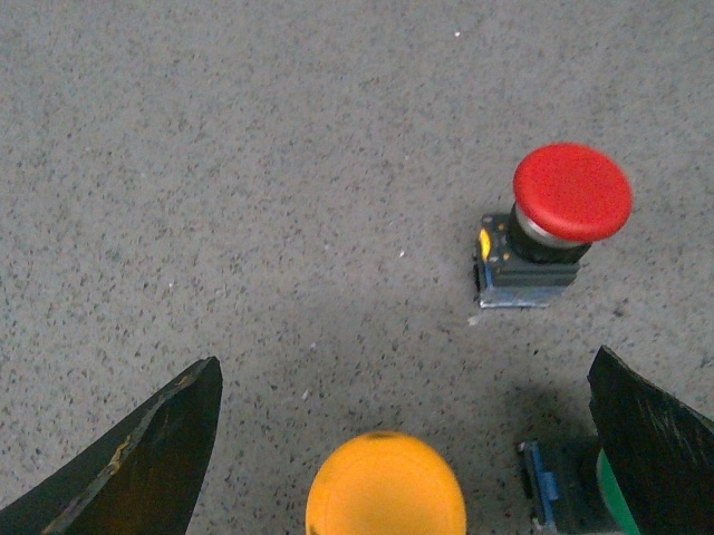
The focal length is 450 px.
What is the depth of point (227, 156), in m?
0.248
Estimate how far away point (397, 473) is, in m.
0.106
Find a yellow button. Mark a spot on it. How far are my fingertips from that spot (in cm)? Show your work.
Where the fingertips would meet: at (395, 367), depth: about 10.2 cm
Yellow button: at (385, 485), depth: about 10.5 cm
Ahead = object depth - fingertip depth = 10.5 - 10.2 = 0.3 cm
Right of the fingertips: about -0.2 cm
Down from the fingertips: about 2.9 cm
Total distance = sqrt(ahead^2 + right^2 + down^2) = sqrt(0.3^2 + (-0.2)^2 + 2.9^2) = 2.9 cm
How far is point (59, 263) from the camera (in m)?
0.218
